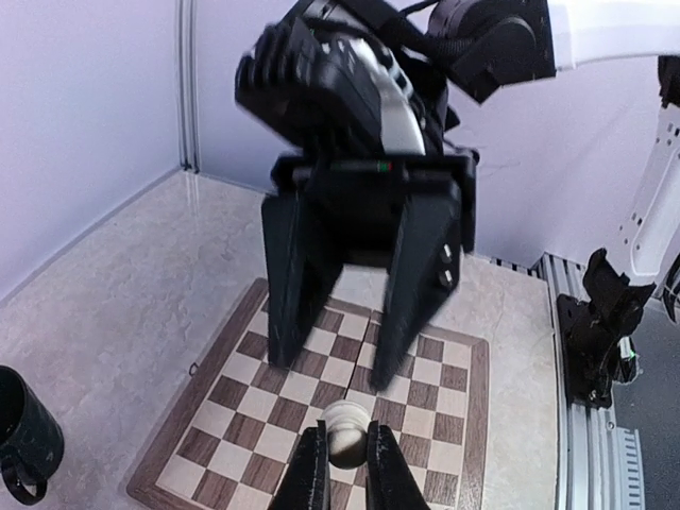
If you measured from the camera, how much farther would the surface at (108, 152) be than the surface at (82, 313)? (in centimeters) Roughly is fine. 14cm.
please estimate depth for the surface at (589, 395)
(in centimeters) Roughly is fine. 37cm.
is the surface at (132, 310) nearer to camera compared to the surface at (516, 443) No.
